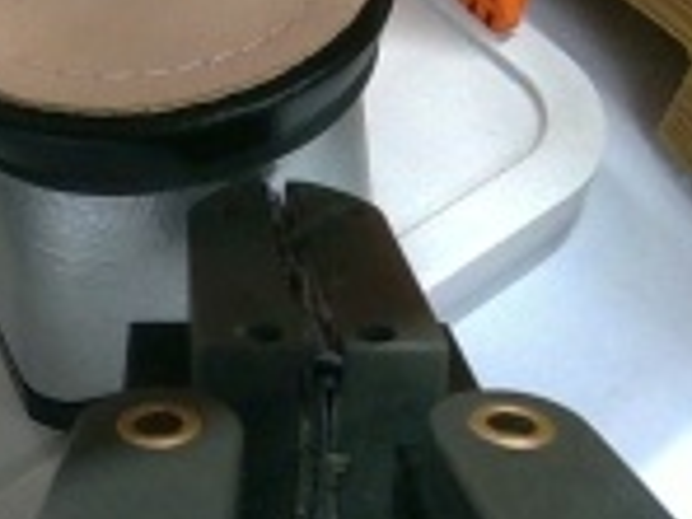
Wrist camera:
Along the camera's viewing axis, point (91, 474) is 6.8 cm out.
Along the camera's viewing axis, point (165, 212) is 9.5 cm out.
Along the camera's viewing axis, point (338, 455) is 8.3 cm out.
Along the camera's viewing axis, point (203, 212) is 9.6 cm out.
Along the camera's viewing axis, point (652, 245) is 16.8 cm out.
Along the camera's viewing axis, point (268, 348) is 8.0 cm out.
